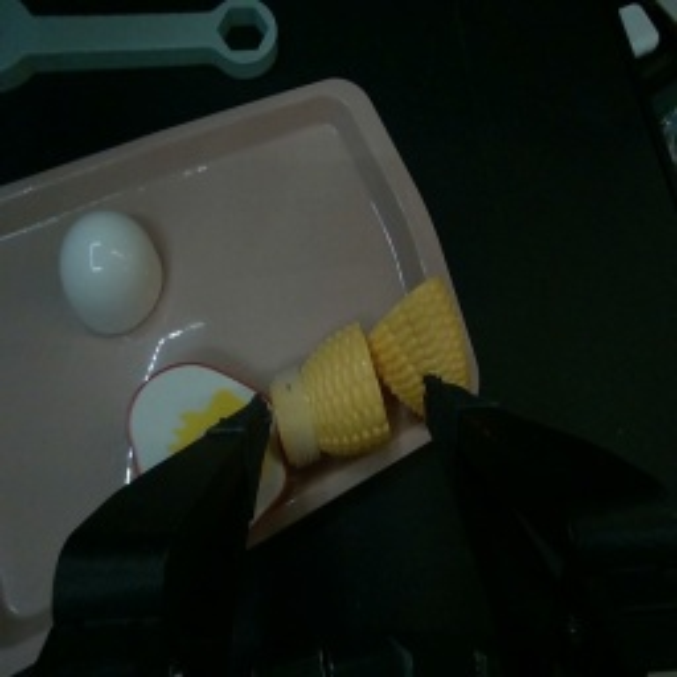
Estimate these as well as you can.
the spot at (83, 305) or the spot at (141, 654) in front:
The spot at (141, 654).
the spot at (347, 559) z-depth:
17 cm.
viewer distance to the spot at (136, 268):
17 cm.
